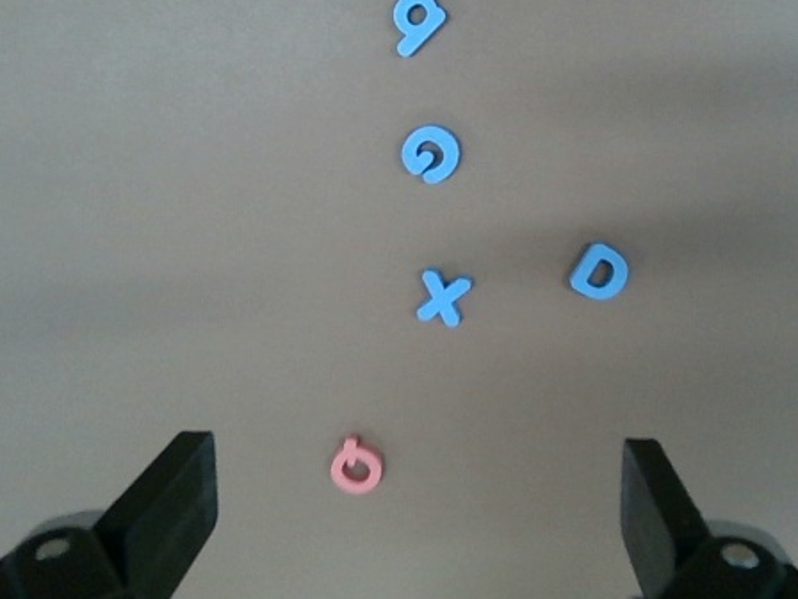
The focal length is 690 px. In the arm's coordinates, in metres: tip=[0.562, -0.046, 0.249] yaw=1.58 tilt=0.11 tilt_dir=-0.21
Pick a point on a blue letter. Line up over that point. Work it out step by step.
Blue letter: at (597, 254)
Spot straight below the gripper: (456, 230)
Gap right in the image ≈ 0.083 m
Gap up in the image ≈ -0.014 m
Image right, in the arm's axes = (cos(yaw), sin(yaw)) = (cos(1.58), sin(1.58)) = (-0.009, 1.000)
Image up, in the arm's axes = (-sin(yaw), cos(yaw)) = (-1.000, -0.009)
Move = gap right * image right + gap up * image up = 0.083 * (-0.009, 1.000) + (-0.014) * (-1.000, -0.009) = (0.013, 0.083) m
Goal = tip + move = (0.562, -0.046) + (0.013, 0.083) = (0.575, 0.037) m
Length of the move = sqrt(0.013^2 + 0.083^2) = 0.084 m
Lined up before moving (within 0.02 m)? 0.084 >= 0.02, so no
